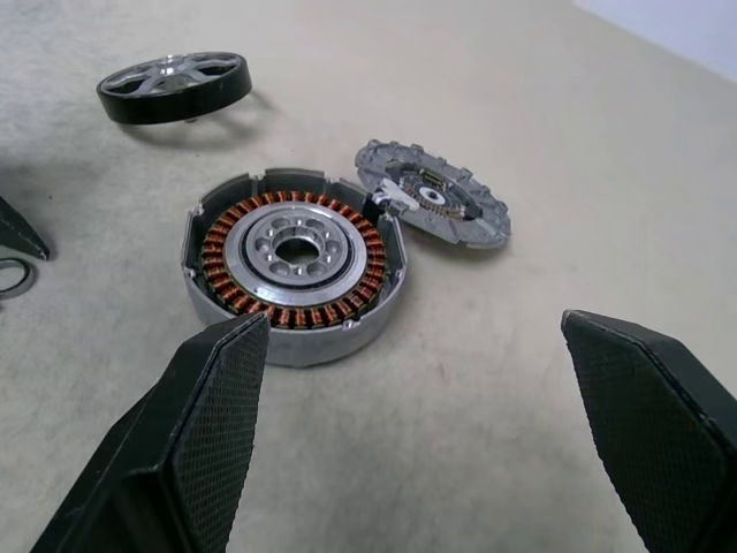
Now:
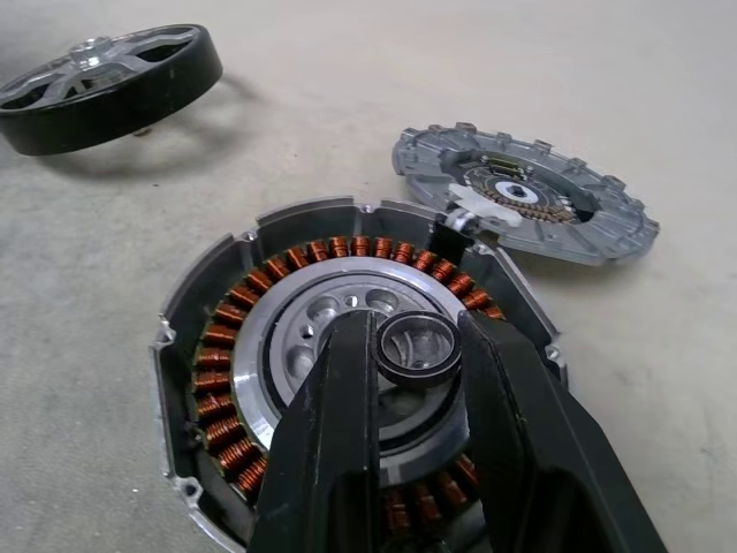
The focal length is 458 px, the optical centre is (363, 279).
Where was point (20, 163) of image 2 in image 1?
[109, 128]
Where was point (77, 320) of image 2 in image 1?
[143, 225]
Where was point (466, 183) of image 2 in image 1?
[399, 182]
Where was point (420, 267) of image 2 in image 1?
[350, 219]
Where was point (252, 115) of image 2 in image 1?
[267, 120]
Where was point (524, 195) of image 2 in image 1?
[436, 198]
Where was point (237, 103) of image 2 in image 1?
[257, 109]
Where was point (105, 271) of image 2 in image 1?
[161, 200]
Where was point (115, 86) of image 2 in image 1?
[184, 89]
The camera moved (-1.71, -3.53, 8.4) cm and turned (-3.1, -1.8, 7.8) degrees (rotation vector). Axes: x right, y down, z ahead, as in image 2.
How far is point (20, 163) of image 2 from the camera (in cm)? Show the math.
Same point in image 1: (109, 128)
Lens distortion: small
Without the rotation = (109, 128) rotated by (3.1, 1.8, -7.8) degrees = (104, 138)
Parallax in x = 104 - 20 = 84 px
Pixels from centre = 104 - 363 = -259 px
Depth = (focal length * move right - pixels from centre * move ahead) / parallax = (458 * (-1.71) - (-259) * 8.4) / 84 = (-783.18 - (-2175.6)) / 84 = 1392.42 / 84 = 16.6 cm
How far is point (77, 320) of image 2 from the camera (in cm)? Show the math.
Same point in image 1: (143, 225)
Lens distortion: small
Without the rotation = (143, 225) rotated by (3.1, 1.8, -7.8) degrees = (152, 230)
Parallax in y = 230 - 320 = -90 px
Pixels from centre = 230 - 279 = -49 px
Depth = (focal length * move down - pixels from centre * move ahead) / parallax = (458 * (-3.53) - (-49) * 8.4) / (-90) = (-1616.74 - (-411.6)) / (-90) = -1205.14 / (-90) = 13.4 cm
